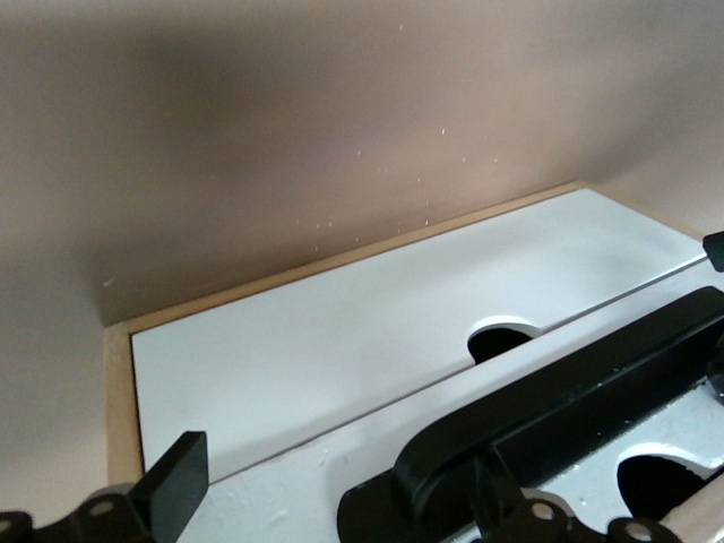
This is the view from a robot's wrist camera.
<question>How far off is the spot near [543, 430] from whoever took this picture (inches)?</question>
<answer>6.1</answer>
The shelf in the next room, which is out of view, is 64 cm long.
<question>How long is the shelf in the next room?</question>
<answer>The shelf in the next room is 64 cm long.</answer>
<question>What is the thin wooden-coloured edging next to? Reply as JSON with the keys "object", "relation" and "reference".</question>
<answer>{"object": "wooden-coloured edging", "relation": "next to", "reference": "white panel"}</answer>
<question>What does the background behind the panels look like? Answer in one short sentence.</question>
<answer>It is a plain, brownish-beige surface with a few small pale specks.</answer>
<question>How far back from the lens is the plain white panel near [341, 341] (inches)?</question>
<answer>9.2</answer>
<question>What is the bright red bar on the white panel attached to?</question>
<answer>The bar is black, not red; it's on a white panel.</answer>
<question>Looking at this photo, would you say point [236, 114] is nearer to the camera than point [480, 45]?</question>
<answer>Yes</answer>
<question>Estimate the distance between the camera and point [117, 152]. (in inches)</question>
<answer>7.4</answer>
